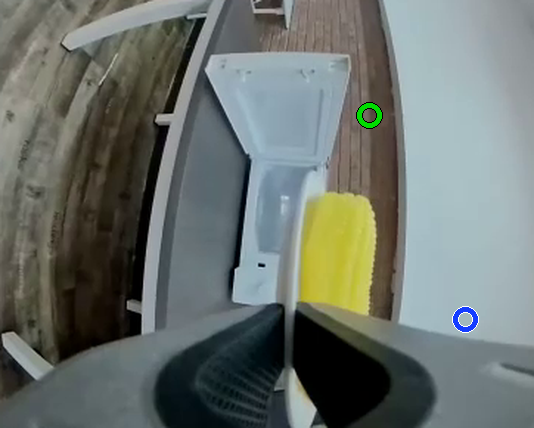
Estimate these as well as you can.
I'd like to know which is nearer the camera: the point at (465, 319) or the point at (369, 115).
the point at (465, 319)
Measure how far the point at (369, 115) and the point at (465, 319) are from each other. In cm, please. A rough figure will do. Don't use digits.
one hundred twenty-one centimetres
